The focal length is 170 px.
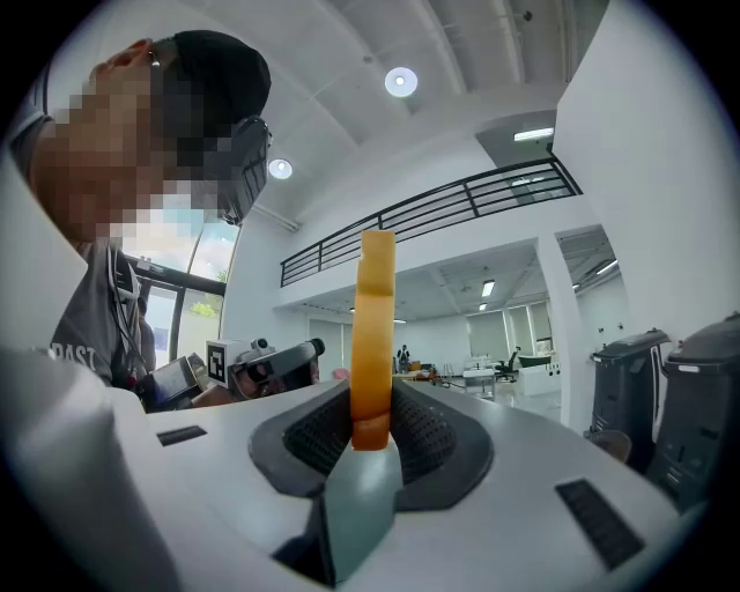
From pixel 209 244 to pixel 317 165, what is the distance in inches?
138.02

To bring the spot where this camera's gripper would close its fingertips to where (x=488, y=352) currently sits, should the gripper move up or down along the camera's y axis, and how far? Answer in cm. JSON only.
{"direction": "down", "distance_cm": 217.1}

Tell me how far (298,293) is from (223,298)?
188.1 cm

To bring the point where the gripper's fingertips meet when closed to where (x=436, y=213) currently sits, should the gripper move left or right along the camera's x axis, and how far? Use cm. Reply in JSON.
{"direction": "right", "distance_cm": 108.4}

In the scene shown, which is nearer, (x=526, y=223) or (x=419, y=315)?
(x=526, y=223)

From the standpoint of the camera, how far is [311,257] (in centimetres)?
394.1

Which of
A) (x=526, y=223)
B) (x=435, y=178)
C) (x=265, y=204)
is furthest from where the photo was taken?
(x=265, y=204)

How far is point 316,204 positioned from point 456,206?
3693mm

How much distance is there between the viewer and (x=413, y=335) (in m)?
7.600

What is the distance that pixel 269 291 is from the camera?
168.05 inches

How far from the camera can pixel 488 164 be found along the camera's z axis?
2.371 metres

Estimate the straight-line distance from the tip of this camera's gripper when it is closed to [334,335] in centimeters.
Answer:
642.0

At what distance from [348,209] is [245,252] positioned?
2.795 metres

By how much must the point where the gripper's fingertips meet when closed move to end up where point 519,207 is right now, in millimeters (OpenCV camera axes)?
(2186, -1351, 1824)

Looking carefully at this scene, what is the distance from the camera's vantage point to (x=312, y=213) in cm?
447.7

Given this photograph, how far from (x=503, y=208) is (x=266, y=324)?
5.445 m

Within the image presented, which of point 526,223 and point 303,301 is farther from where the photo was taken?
point 303,301

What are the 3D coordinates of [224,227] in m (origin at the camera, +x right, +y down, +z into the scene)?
(-3.689, -1.754, 3.510)

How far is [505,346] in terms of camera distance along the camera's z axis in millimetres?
5756

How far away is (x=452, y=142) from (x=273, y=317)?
233.63 inches

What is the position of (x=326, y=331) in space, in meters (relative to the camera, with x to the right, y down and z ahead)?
(-1.536, 1.228, 5.965)

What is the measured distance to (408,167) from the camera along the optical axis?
320.9 centimetres

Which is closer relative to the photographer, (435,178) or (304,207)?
(435,178)

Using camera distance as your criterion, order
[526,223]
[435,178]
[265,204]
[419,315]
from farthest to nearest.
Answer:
[419,315]
[265,204]
[435,178]
[526,223]

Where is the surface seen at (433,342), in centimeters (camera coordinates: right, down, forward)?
(266.4, 198.6, 708.7)

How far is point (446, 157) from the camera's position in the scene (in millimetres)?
2818

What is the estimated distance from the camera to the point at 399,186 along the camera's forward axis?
10.578 ft
